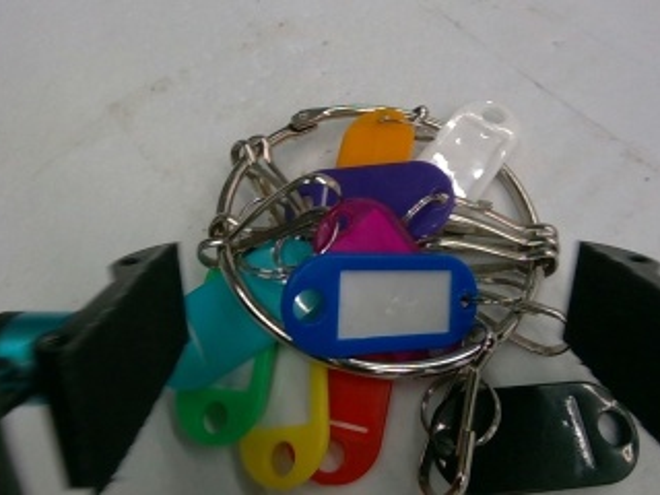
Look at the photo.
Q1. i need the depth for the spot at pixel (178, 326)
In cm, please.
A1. It's roughly 10cm from the lens.

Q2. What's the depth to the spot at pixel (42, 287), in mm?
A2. Roughly 121mm.

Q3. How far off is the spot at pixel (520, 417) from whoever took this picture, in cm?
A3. Estimated at 10cm.

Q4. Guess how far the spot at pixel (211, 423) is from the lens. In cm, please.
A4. Roughly 10cm from the viewpoint.

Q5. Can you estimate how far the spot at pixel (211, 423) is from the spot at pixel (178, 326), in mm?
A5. Best guess: 24mm.

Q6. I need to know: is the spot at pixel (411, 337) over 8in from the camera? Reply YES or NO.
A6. NO

